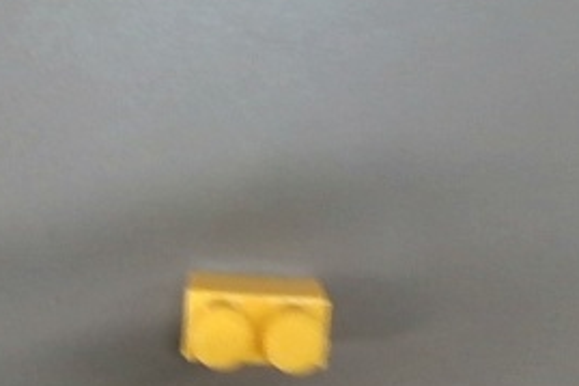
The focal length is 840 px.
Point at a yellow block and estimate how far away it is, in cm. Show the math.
Position in the image: (242, 320)
Edges: (184, 319), (328, 327)
Apparent size = sqrt((328 - 184)^2 + (327 - 319)^2) = 144 px
Real size ≈ 6.2 cm
Depth = focal length * real size / apparent size = 840 * 6.2 / 144 = 36.2 cm
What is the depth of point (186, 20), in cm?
38.6
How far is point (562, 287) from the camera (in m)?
0.40
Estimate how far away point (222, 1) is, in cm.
38.5
